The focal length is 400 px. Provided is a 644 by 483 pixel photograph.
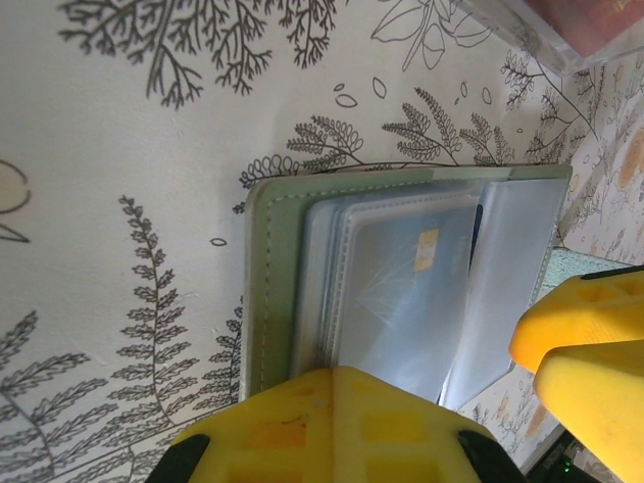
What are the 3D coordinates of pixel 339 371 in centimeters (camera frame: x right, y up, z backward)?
(0.4, -2.9, -8.8)

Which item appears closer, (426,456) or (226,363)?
(426,456)

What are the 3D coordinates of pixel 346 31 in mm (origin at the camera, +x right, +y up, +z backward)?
(5, 42, -78)

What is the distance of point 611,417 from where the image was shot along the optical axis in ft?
0.295

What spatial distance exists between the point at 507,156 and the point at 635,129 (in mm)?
159

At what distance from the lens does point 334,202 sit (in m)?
0.080

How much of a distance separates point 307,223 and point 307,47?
33 mm

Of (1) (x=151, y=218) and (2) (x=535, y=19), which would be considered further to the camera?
(2) (x=535, y=19)

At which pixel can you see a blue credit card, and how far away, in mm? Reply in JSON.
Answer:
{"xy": [404, 278], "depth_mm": 99}

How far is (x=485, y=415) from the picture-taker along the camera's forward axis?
0.711 feet

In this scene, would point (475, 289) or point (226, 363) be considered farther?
point (475, 289)

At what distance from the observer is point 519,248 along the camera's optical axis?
0.496ft

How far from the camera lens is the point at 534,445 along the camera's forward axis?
337 mm

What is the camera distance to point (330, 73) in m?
0.079

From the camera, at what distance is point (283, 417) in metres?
0.071

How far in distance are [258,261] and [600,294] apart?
115 millimetres

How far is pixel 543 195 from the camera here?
0.151 meters

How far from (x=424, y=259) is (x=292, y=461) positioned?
0.061 meters
